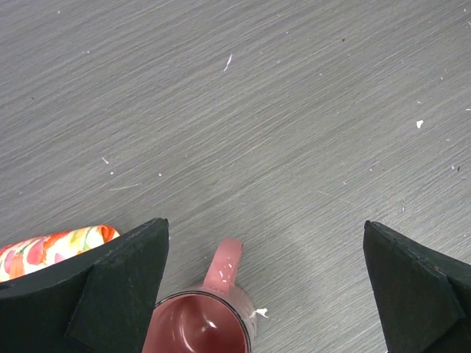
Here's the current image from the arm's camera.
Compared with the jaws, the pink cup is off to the left.
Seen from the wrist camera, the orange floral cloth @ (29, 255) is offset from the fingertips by 230 mm to the left.
